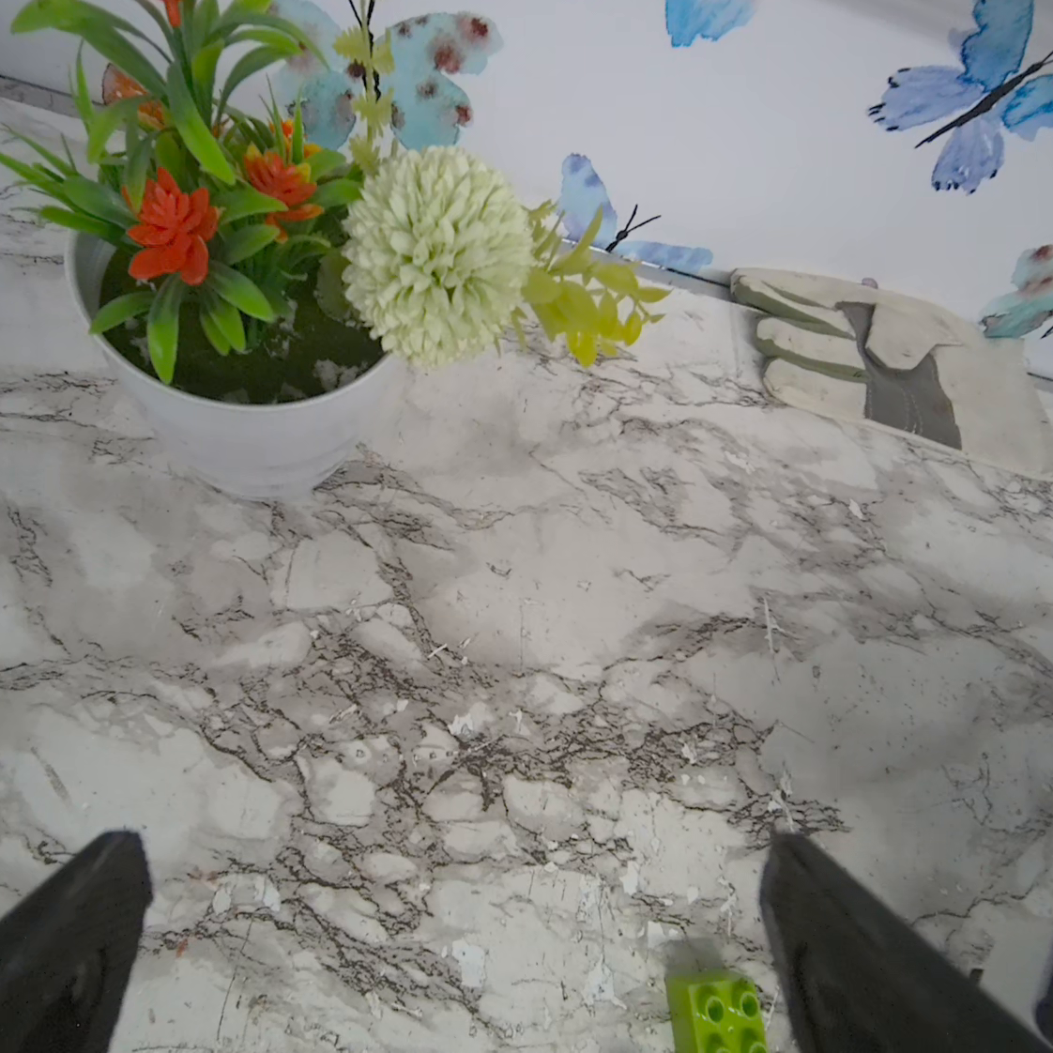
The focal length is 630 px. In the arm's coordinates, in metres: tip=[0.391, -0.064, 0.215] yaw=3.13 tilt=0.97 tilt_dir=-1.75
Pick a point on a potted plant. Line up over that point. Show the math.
Potted plant: pixel (258, 413)
Going straight down, the gripper lands at: (333, 855)
Gap right in the picture ≈ -0.045 m
Gap up in the picture ≈ 0.124 m
Picture right, in the arm's axes = (cos(yaw), sin(yaw)) = (cos(3.13), sin(3.13)) = (-1.000, 0.012)
Picture up, in the arm's axes = (-sin(yaw), cos(yaw)) = (-0.012, -1.000)
Move = gap right × picture right + gap up × picture up = -0.045 × (-1.000, 0.012) + 0.124 × (-0.012, -1.000) = (0.044, -0.125) m
Goal = tip + move = (0.391, -0.064) + (0.044, -0.125) = (0.435, -0.189) m
Length of the move = √(0.044² + (-0.125)²) = 0.133 m
Lined up before moving (within 0.02 m)? 0.133 ≥ 0.02, so no
